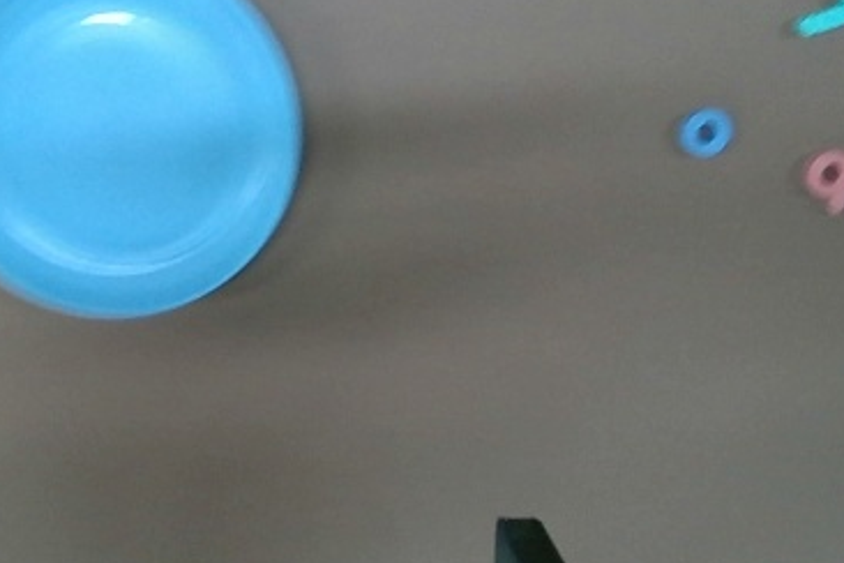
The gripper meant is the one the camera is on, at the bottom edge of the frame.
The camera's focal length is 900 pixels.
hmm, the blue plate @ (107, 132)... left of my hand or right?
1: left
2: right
1

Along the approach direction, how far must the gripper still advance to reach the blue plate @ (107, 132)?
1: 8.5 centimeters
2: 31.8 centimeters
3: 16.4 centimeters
2

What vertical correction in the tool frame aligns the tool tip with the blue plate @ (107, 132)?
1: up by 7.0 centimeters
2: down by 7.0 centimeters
1

